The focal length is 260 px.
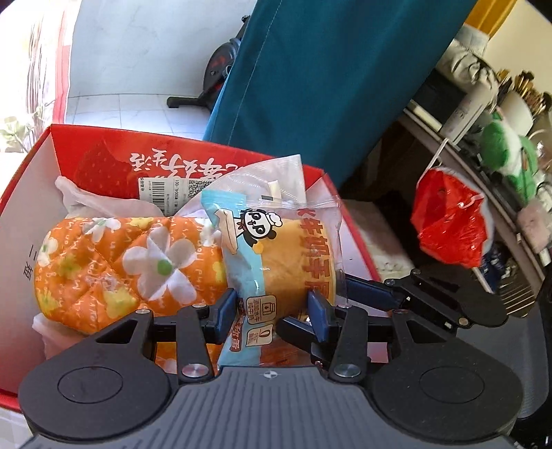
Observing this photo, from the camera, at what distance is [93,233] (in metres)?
0.151

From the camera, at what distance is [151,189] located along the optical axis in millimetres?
248

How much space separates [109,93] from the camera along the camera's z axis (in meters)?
1.368

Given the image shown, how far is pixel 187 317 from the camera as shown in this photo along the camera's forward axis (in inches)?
3.57

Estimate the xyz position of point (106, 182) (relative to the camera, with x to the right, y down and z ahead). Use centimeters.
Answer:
(-17.0, -5.3, 22.3)

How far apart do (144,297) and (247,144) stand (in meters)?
0.318

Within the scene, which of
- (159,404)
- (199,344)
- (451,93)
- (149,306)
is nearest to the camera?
(159,404)

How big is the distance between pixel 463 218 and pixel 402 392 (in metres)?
0.383

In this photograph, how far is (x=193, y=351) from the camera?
0.069 meters

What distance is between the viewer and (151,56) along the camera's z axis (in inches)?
51.88

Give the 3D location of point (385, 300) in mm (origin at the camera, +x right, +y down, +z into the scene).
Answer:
(80, 47, 164)

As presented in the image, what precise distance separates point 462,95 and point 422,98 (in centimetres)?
10.0

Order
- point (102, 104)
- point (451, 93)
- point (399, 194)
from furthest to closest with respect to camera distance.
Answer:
point (102, 104) > point (399, 194) > point (451, 93)

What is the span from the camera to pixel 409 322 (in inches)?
3.21

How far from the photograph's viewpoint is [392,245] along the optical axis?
0.510m

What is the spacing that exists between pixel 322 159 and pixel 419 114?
207mm

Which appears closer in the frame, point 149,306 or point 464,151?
point 149,306

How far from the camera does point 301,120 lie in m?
0.373

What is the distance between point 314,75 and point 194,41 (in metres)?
1.638

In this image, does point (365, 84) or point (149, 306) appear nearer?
point (149, 306)

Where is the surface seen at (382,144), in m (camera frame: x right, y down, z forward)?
(0.317, -0.251, 0.654)

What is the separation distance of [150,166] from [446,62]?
23.15 inches

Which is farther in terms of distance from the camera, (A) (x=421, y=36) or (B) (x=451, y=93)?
(B) (x=451, y=93)
